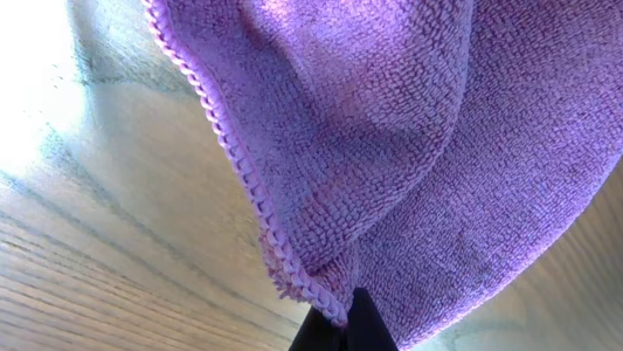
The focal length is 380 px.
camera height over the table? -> Roughly 116 mm
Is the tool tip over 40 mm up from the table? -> Yes
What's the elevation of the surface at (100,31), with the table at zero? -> Roughly 0 mm
